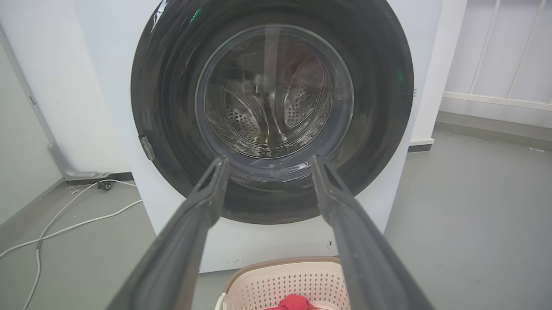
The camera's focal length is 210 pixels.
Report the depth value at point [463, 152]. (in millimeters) About 1190 millimeters from the camera.
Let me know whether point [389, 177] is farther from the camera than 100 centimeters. no
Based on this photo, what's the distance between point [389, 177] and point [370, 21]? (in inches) Around 13.9 inches.
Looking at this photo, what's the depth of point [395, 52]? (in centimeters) 34.0 centimeters from the camera.
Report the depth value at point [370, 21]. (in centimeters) It's 31.7 centimeters away.
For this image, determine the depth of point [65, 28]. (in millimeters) 772 millimeters.
